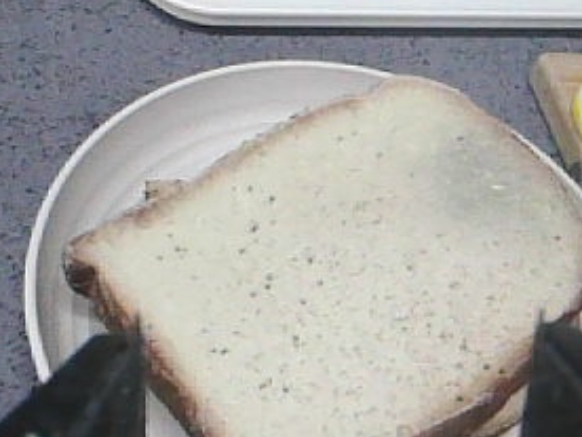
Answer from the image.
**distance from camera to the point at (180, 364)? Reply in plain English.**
From the viewpoint of this photo, the point at (180, 364) is 28.1 centimetres away.

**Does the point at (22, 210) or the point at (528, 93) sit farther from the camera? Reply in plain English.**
Between the point at (22, 210) and the point at (528, 93), the greater distance from the camera belongs to the point at (528, 93).

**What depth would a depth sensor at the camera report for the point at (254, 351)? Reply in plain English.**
From where the picture was taken, the point at (254, 351) is about 28.5 centimetres away.

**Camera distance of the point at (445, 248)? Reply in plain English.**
The distance from the camera to the point at (445, 248) is 30.6 centimetres.

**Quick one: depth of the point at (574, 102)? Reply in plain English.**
Measured from the camera, the point at (574, 102) is 41.8 centimetres away.

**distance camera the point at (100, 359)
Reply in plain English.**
The point at (100, 359) appears at a camera distance of 10.7 centimetres.

